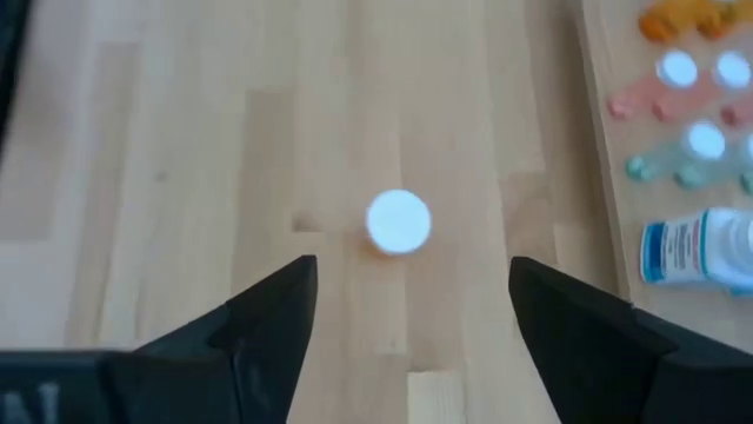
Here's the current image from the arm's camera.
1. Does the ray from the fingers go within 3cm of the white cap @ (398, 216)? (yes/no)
no
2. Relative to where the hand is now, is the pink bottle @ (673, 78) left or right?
That's right.
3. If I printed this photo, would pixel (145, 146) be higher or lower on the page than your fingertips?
In the photo, pixel (145, 146) appears higher than the fingertips.
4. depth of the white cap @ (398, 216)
Estimated at 27.0cm.
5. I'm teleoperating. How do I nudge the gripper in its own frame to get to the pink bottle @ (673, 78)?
It's 20.7cm right, 4.9cm up and 19.9cm forward.
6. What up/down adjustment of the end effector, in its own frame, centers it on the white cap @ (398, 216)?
Move 4.2cm down.
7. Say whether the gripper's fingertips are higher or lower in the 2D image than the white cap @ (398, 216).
The gripper's fingertips are lower in the 2D image.
